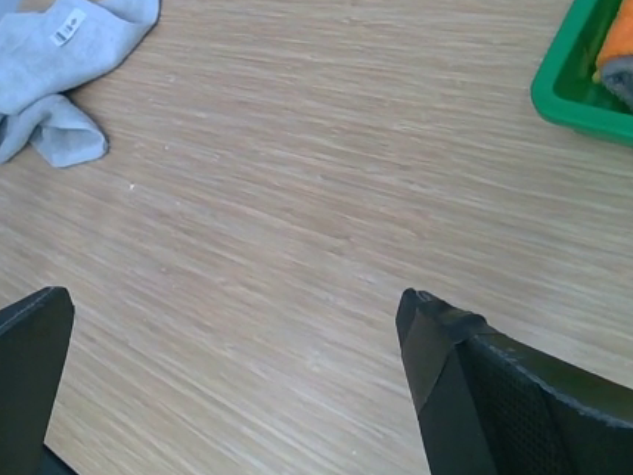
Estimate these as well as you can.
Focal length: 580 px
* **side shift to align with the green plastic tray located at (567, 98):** right by 18.4 centimetres
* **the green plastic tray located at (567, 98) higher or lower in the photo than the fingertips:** higher
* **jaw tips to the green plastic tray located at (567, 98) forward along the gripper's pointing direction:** 18.3 centimetres
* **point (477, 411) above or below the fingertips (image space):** below
